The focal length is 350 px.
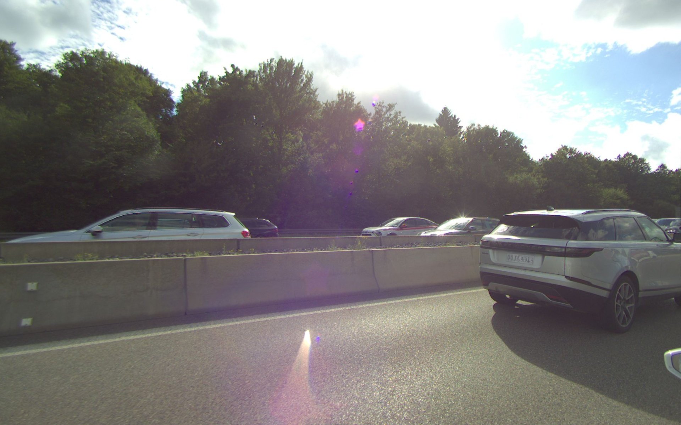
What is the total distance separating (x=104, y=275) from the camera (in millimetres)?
4823

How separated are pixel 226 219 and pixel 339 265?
301 centimetres

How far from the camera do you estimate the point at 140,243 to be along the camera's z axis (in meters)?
6.08

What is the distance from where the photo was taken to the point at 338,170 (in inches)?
1615

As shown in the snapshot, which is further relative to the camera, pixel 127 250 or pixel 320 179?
pixel 320 179

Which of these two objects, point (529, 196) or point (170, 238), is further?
point (529, 196)

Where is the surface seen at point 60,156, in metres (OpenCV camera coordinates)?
(-21.48, -4.26, 26.56)

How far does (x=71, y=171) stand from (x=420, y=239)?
28.7 metres

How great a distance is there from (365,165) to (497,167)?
25.6 metres

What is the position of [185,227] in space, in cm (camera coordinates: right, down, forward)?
(-338, 26, 746)

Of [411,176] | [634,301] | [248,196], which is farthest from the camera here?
[411,176]

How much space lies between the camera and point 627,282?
16.0ft

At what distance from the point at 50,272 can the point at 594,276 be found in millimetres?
6864

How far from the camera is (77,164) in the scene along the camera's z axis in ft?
88.2

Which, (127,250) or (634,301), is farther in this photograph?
(127,250)

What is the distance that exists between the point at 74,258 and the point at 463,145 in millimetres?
55097

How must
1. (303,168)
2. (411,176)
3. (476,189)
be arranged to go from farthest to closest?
(476,189)
(411,176)
(303,168)

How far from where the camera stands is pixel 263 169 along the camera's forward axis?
118 feet

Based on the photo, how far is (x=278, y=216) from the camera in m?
36.4

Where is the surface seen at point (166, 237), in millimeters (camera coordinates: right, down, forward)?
(-3535, 430, 7003)

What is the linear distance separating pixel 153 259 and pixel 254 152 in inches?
1163

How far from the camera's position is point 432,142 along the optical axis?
46684 mm

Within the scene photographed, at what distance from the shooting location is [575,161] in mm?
63363
